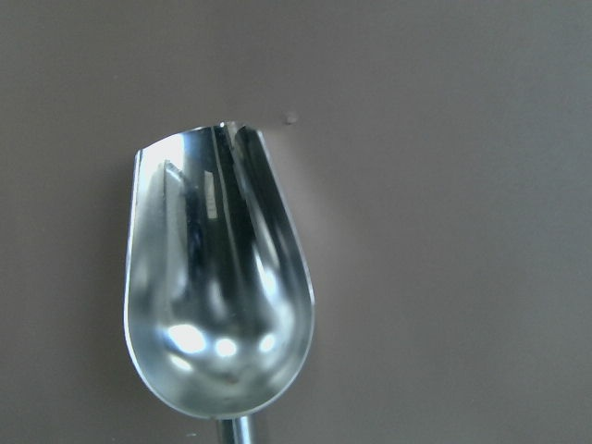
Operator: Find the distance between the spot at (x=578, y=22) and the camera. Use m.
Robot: Roughly 0.199 meters from the viewpoint.
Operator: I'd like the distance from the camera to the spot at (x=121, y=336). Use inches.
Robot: It's roughly 10.4 inches from the lens.
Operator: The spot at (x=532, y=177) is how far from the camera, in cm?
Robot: 20.9 centimeters or so.
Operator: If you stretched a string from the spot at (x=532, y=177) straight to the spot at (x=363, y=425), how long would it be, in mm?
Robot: About 159 millimeters apart.
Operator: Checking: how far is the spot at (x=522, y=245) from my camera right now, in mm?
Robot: Looks like 213 millimeters.
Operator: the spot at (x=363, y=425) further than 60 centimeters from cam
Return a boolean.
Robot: false
